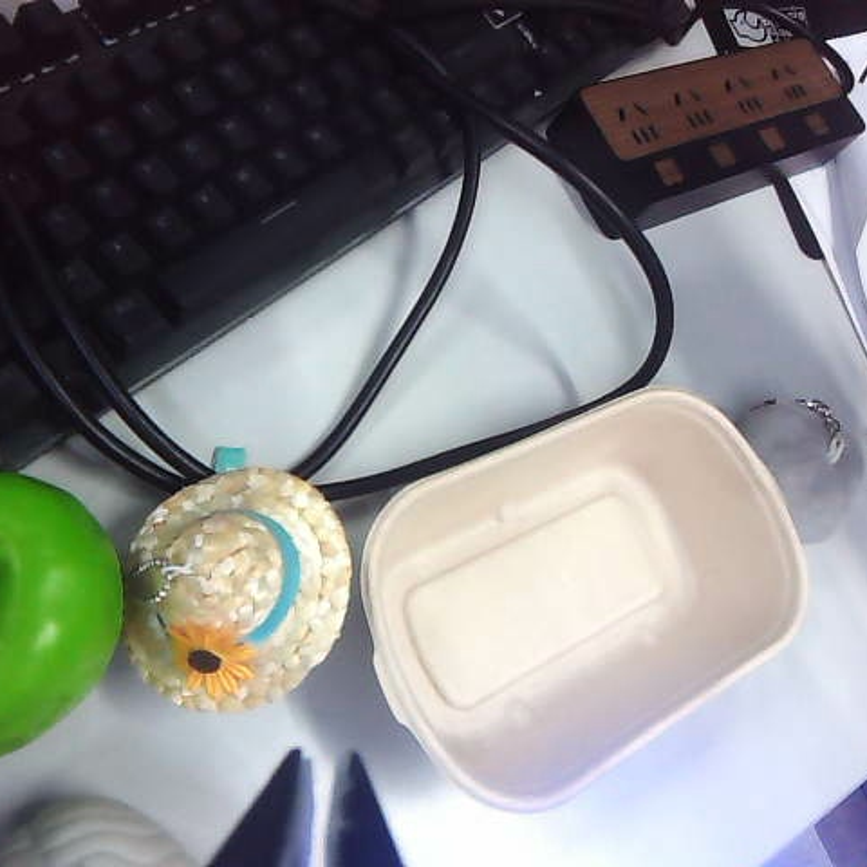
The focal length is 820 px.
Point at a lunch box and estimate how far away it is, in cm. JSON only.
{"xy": [533, 605], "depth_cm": 33.6}
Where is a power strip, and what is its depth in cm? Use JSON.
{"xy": [705, 109], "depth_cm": 43.8}
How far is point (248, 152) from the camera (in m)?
0.315
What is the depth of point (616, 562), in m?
0.357
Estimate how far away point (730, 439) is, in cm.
34.0
